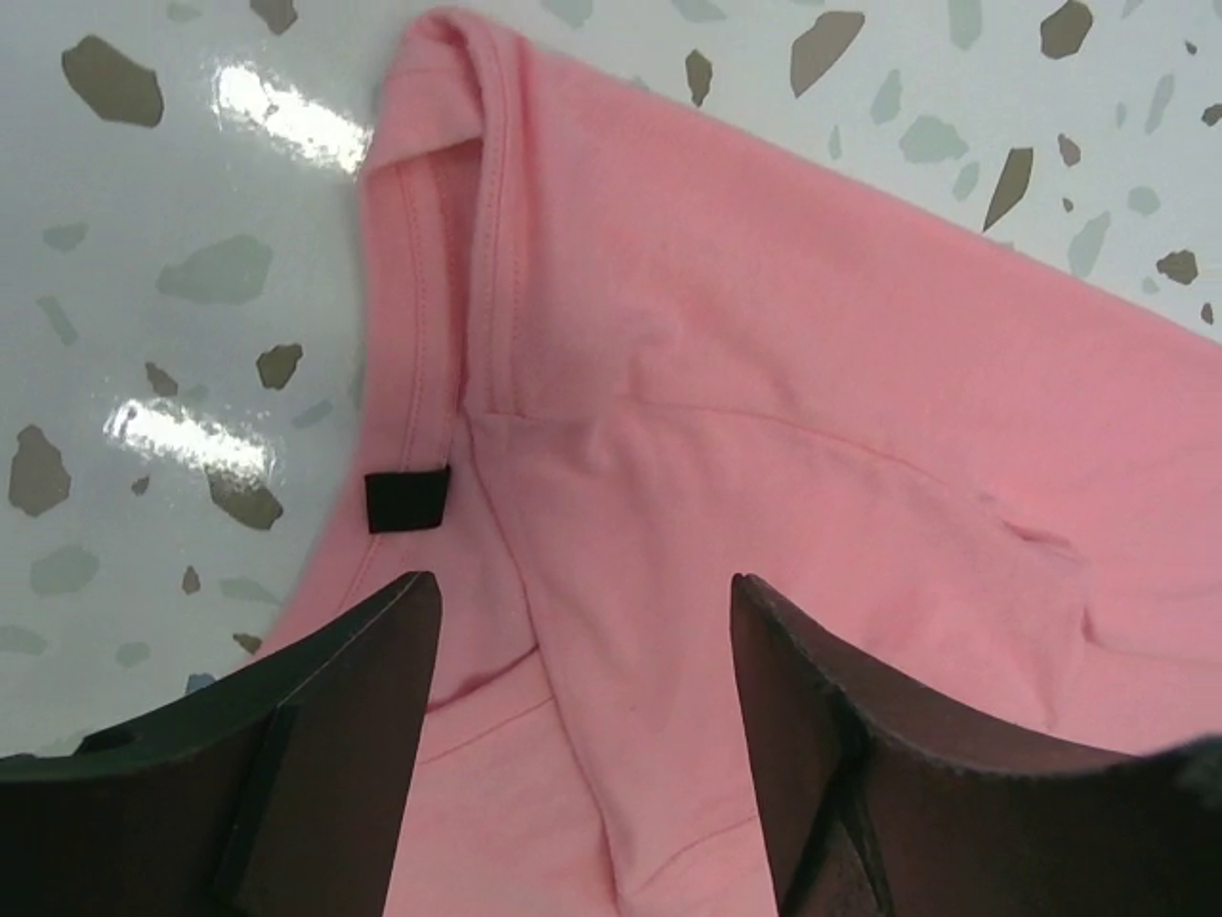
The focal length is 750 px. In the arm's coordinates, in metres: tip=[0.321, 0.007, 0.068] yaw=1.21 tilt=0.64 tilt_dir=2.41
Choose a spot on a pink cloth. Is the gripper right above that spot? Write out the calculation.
Pink cloth: pixel (694, 362)
Going straight down, the gripper lands at: (535, 507)
Gap right in the picture ≈ 0.045 m
Gap up in the picture ≈ 0.037 m
Picture right, in the arm's axes = (cos(yaw), sin(yaw)) = (cos(1.21), sin(1.21)) = (0.353, 0.936)
Picture up, in the arm's axes = (-sin(yaw), cos(yaw)) = (-0.936, 0.353)
Move = gap right * picture right + gap up * picture up = 0.045 * (0.353, 0.936) + 0.037 * (-0.936, 0.353) = (-0.019, 0.055) m
New position = tip + move = (0.321, 0.007) + (-0.019, 0.055) = (0.302, 0.062) m
Distance to move = sqrt((-0.019)^2 + 0.055^2) = 0.058 m
Lined up (within 0.02 m)? 0.058 >= 0.02, so no
